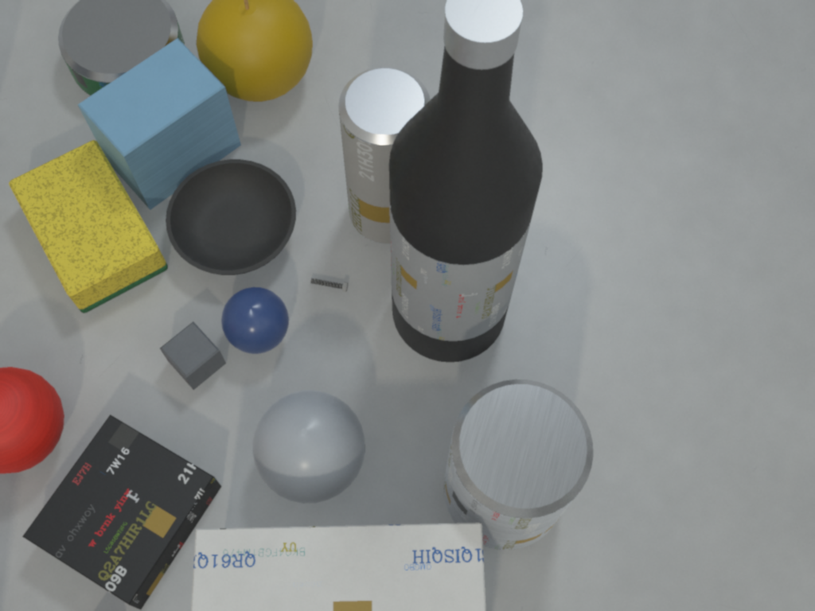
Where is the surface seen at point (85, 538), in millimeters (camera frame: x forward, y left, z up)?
(573, 186, -134)

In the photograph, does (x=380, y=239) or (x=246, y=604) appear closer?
(x=246, y=604)

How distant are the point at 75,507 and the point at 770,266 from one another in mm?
474

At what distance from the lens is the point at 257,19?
66.1 cm

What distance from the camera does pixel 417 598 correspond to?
50.9cm

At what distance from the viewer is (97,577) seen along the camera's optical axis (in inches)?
22.21

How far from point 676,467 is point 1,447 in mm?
405

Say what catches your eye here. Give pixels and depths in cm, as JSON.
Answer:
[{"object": "can", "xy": [516, 461], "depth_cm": 50.9}, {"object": "cube", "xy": [193, 355], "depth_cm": 61.8}]

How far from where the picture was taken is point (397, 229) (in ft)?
1.692

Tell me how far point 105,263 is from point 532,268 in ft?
0.923

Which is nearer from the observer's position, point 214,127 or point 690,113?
point 214,127

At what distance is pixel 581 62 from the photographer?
2.420ft

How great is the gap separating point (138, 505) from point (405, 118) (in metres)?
0.273

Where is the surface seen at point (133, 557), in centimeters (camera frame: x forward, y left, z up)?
(56.9, 15.7, -14.5)

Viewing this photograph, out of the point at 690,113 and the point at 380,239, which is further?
the point at 690,113

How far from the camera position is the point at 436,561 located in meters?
0.516

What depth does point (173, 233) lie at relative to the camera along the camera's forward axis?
659mm

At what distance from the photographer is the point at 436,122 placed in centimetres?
44.2
